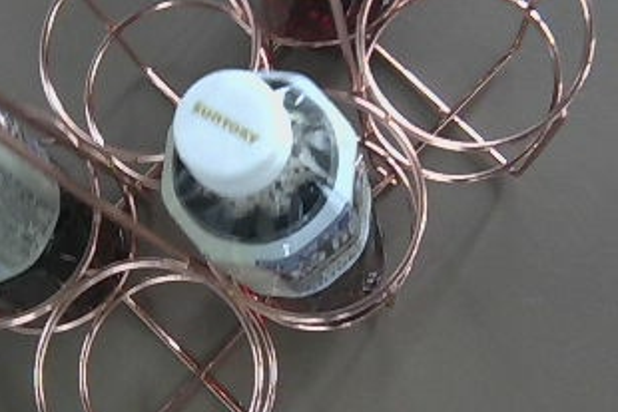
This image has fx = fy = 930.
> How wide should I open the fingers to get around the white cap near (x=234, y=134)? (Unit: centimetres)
~3.2 cm
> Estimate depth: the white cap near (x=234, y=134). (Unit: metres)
~0.252 m
